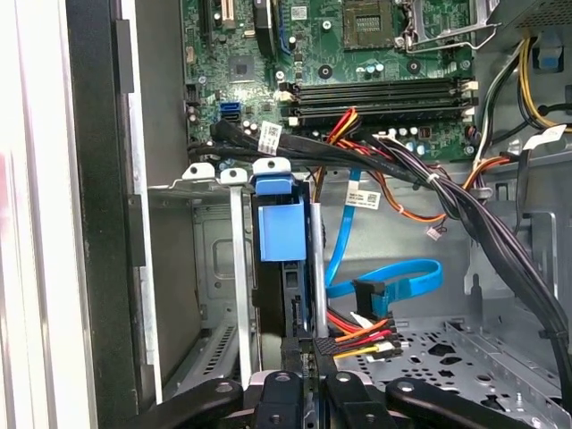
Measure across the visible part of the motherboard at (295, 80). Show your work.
Physical span ~ 23.6 cm
Opposite edges: (186, 80), (470, 80)
Apparent span = 470 - 186 = 284 px
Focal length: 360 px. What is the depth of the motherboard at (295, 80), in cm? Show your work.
Distance from the camera = focal length * physical span / apparent span = 360 * 23.6 / 284 = 29.9 cm
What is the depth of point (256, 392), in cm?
10.9
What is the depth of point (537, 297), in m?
0.19
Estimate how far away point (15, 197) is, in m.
0.33
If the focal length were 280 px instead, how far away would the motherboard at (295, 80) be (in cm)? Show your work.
Distance from the camera = focal length * physical span / apparent span = 280 * 23.6 / 284 = 23.3 cm
